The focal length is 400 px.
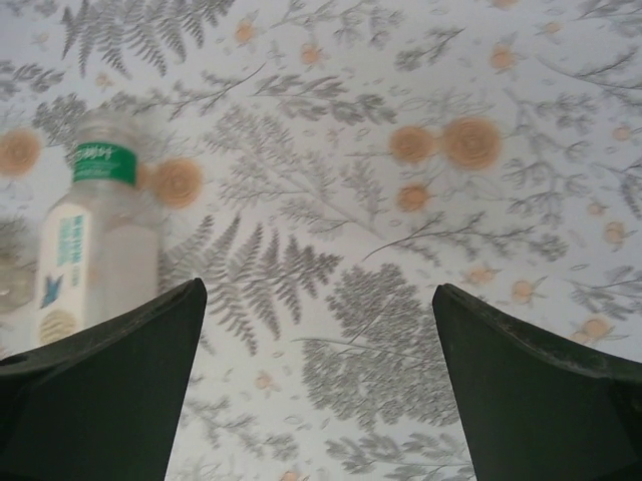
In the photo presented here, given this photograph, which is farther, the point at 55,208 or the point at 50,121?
the point at 50,121

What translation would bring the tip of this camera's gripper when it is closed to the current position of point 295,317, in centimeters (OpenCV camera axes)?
(-1.7, 3.5, 12.1)

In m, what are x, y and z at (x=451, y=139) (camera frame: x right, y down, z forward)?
(0.090, -0.069, 0.274)

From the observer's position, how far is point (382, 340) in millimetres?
260

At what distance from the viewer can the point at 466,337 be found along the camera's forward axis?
11.4cm

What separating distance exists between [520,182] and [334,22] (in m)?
0.182

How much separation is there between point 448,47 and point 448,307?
0.229 meters

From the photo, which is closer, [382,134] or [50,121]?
[382,134]

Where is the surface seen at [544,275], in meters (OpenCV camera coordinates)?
(0.142, 0.023, 0.252)

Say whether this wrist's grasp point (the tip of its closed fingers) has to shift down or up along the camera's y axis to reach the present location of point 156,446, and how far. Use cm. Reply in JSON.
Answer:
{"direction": "down", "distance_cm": 3.8}

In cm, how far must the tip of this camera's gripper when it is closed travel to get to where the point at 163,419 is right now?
6.6

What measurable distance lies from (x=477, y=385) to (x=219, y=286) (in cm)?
21.0

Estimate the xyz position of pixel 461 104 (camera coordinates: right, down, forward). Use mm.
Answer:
(98, -95, 277)

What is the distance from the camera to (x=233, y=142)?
0.976 ft

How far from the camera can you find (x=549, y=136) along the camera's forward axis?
0.870 ft

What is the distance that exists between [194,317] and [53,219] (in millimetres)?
167

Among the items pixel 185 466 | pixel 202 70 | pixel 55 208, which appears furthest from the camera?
pixel 202 70

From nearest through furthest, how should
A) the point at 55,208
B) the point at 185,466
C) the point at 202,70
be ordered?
the point at 55,208
the point at 185,466
the point at 202,70

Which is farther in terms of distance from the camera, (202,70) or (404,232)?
(202,70)

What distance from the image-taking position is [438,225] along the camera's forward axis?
0.267 m

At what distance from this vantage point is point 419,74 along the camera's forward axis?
0.935 feet

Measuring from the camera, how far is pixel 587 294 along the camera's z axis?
9.73 inches

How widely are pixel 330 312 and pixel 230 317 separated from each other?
0.233 ft

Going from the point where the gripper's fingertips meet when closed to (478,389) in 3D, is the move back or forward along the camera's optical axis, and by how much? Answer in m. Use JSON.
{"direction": "back", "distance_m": 0.043}

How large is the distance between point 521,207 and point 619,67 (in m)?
0.119

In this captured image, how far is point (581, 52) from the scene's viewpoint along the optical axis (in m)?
0.271

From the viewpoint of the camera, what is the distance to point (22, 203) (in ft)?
1.035
